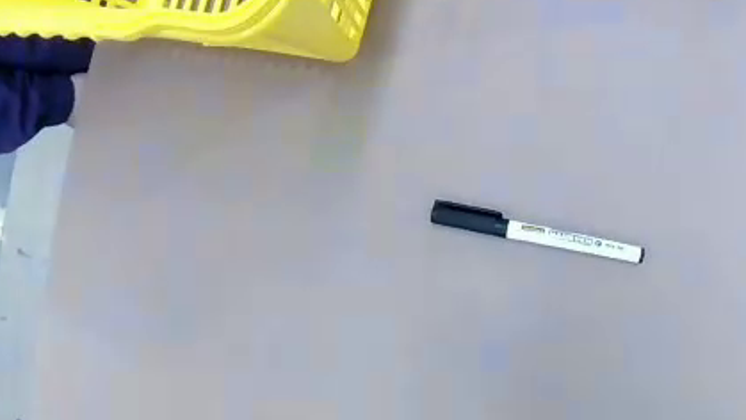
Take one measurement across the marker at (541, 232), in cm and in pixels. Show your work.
Physical span: about 13.7 cm
Edges: (433, 210), (643, 254)
Span in pixels = sqrt((643 - 433)^2 + (254 - 210)^2) = 215 px
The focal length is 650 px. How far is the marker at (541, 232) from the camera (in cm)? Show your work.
Distance = focal length * physical span / span in pixels = 650 * 13.7 / 215 = 41.4 cm
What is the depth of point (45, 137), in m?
1.63
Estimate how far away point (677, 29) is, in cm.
36.2
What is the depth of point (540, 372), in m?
0.41
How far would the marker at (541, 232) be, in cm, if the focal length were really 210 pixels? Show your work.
Distance = focal length * physical span / span in pixels = 210 * 13.7 / 215 = 13.4 cm
